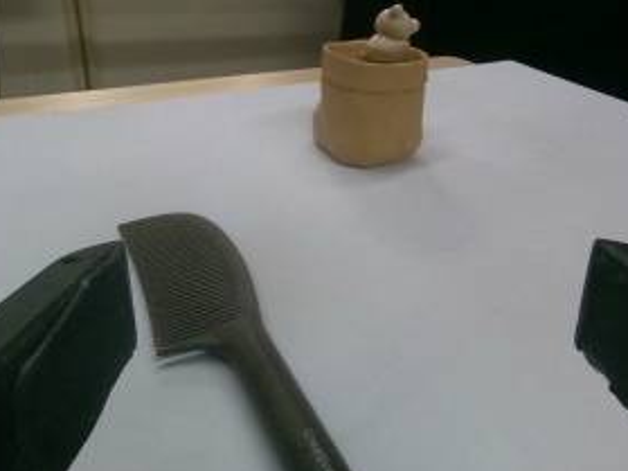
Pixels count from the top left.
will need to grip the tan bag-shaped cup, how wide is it 3.0 inches
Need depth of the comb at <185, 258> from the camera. 9.9 inches
